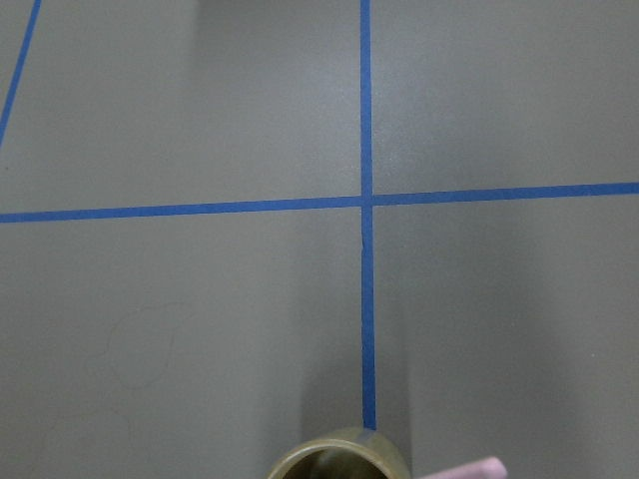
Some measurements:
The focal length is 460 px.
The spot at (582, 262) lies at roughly 14.2 in from the camera.
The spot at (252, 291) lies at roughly 15.7 in from the camera.
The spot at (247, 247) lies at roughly 16.2 in from the camera.
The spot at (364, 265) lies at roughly 15.3 in from the camera.
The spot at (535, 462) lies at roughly 12.8 in from the camera.
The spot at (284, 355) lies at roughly 14.8 in from the camera.
